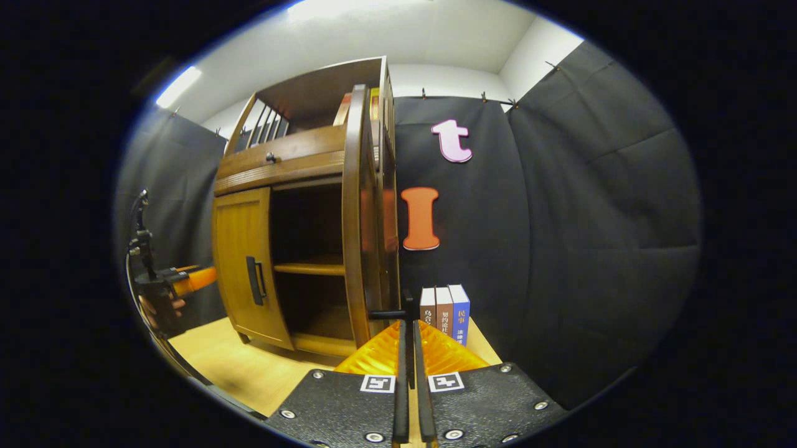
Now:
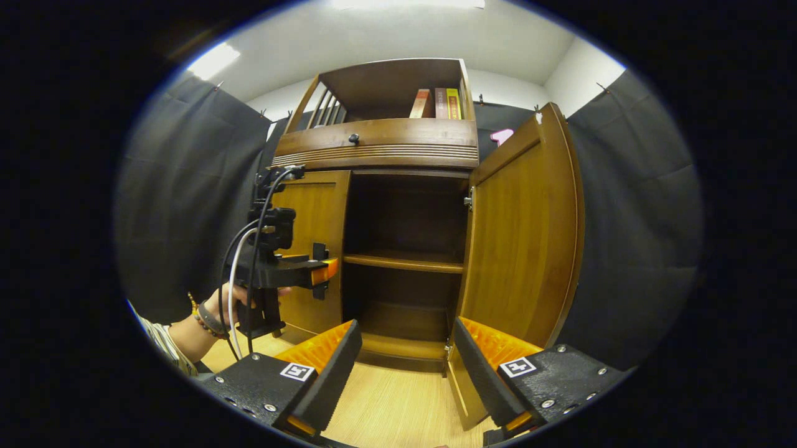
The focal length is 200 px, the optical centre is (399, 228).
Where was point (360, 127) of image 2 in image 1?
[280, 143]
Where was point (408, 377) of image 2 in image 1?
hidden
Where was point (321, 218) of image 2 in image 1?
[252, 234]
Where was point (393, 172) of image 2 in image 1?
[304, 183]
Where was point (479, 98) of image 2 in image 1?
[421, 93]
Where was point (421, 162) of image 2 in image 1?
[325, 171]
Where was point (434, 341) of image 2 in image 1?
hidden
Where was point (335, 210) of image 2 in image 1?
[261, 225]
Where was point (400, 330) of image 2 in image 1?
[348, 332]
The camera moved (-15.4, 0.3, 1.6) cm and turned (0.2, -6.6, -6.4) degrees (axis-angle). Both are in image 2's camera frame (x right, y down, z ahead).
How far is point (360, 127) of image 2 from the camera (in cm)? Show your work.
In image 1: (280, 143)
Lens distortion: too large to triangulate
Estimated depth ~ 46.3 cm
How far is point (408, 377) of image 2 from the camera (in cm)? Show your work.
In image 1: hidden, so can't triangulate
Estimated depth ~ 42.9 cm
